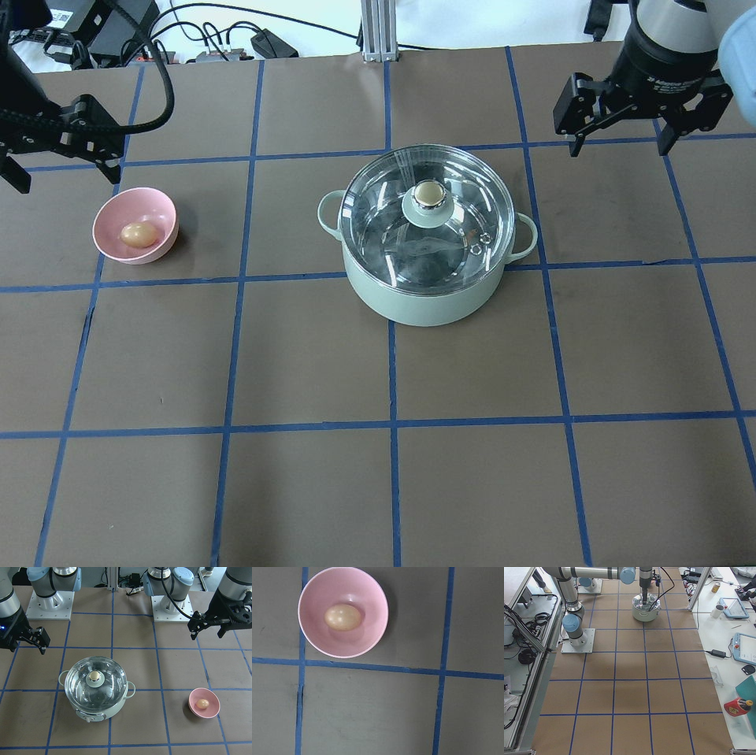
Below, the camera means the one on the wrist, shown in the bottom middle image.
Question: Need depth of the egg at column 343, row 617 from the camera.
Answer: 440 millimetres or so.

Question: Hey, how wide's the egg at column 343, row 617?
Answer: 57 millimetres

